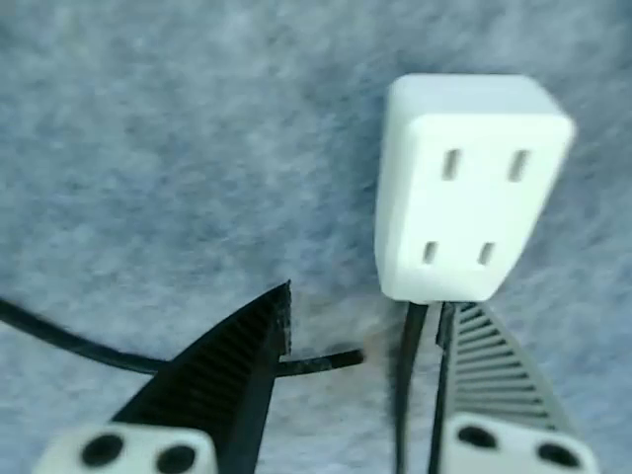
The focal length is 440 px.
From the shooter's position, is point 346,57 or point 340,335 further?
point 340,335

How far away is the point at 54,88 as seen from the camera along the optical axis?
9.1 cm

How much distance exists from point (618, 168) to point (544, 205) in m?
0.017

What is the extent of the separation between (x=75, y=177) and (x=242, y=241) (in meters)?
0.040

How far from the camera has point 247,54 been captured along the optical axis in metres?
0.087

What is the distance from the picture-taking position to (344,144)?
0.097 metres

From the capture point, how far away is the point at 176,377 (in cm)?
9.1

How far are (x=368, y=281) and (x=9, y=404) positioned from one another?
132 millimetres

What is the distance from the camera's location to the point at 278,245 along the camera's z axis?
0.113m

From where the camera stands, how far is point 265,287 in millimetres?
122

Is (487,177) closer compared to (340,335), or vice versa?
(487,177)

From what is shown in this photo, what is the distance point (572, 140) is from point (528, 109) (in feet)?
0.085

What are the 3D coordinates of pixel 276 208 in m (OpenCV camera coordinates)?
(-0.009, -0.007, 0.107)

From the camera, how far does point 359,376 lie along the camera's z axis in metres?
0.144

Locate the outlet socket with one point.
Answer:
(474, 188)

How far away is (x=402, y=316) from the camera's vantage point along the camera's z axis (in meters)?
0.128

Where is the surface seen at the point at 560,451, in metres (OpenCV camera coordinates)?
(0.040, 0.034, 0.072)

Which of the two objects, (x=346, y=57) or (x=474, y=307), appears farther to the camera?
(x=474, y=307)
